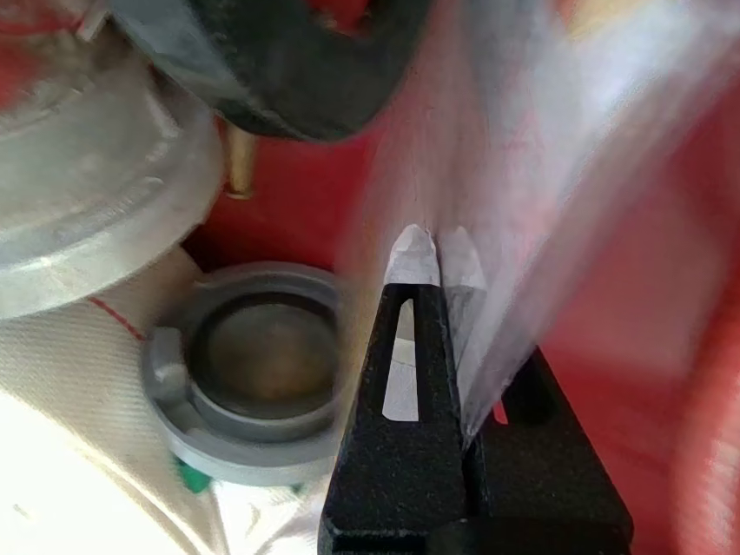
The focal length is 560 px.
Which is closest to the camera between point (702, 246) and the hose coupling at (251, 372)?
Point (702, 246)

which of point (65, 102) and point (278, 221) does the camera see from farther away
Point (278, 221)

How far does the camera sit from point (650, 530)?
About 33.9 cm

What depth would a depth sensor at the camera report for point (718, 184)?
About 18.5 cm

